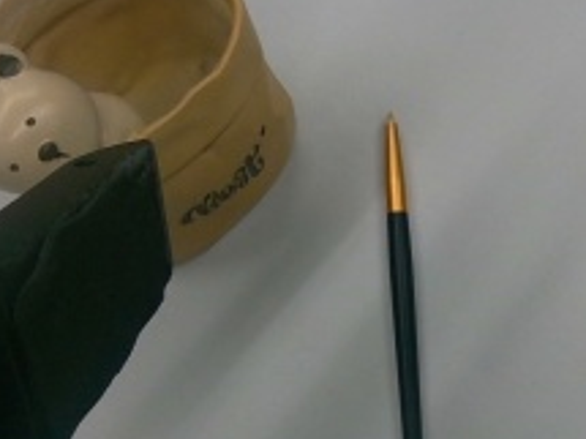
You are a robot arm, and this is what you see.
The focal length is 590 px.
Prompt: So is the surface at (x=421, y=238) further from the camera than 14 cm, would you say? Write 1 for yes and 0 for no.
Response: 1

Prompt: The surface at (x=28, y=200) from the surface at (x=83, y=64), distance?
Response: approx 14.3 cm

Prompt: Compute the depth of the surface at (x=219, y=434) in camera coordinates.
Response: Somewhere near 20.1 cm.

